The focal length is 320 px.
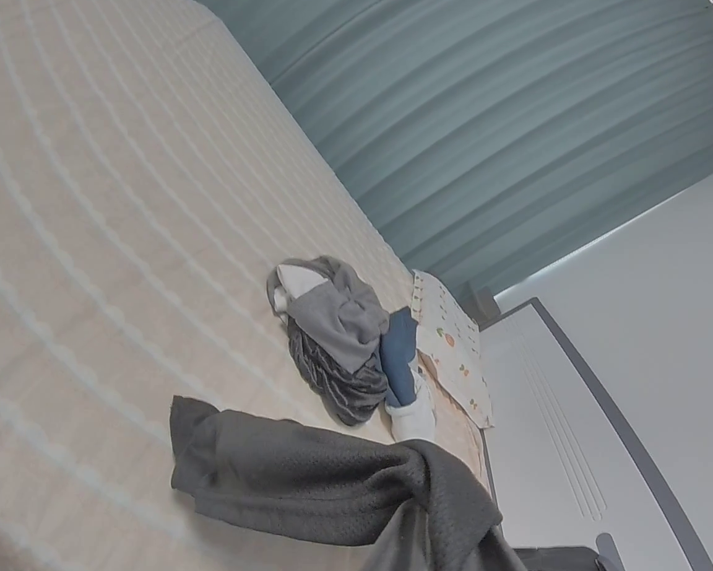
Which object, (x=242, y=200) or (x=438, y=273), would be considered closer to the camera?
(x=242, y=200)

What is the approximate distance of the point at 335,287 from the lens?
0.601 meters

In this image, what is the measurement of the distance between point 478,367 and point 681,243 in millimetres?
1115

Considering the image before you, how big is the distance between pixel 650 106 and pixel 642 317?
1.297m

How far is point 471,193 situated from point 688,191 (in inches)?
52.37

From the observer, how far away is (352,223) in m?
1.210

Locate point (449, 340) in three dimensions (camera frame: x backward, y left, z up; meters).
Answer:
(-0.978, -0.290, -0.171)

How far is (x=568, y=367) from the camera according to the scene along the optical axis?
0.904 metres

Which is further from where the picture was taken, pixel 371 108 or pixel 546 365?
pixel 371 108

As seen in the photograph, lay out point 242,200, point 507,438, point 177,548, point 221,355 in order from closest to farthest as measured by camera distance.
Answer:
point 177,548 < point 221,355 < point 242,200 < point 507,438

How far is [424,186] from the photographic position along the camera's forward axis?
1648 mm

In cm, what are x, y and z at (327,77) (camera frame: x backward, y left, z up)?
(-155.8, 19.0, 106.0)

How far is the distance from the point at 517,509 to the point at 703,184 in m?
2.050

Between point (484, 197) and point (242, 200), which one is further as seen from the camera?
point (484, 197)

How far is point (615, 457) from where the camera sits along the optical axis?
539mm

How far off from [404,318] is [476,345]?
0.770 metres

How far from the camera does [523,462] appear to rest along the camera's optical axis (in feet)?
2.386

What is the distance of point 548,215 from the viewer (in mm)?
1549

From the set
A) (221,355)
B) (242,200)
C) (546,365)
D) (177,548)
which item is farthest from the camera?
(546,365)

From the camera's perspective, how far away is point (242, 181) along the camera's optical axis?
0.703m

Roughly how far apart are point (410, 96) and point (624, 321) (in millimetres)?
1425

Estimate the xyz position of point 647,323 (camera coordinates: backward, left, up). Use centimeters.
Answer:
(-80.2, -98.5, -9.8)

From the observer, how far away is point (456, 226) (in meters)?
1.689
